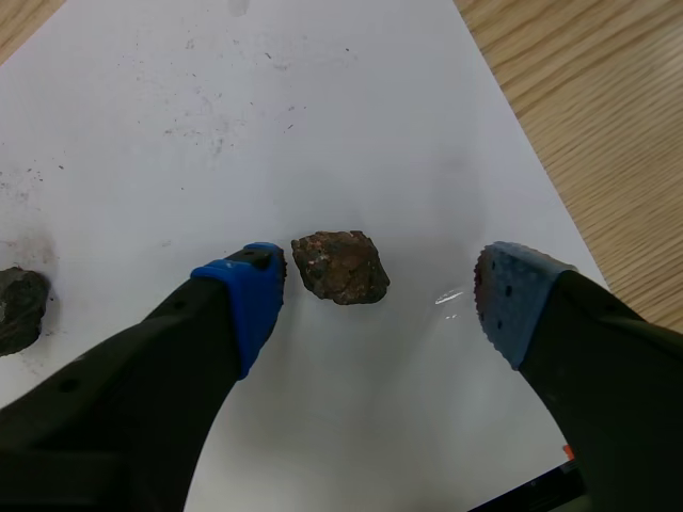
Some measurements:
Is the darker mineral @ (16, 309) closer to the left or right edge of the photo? left
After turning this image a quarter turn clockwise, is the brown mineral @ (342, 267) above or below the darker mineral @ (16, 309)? below
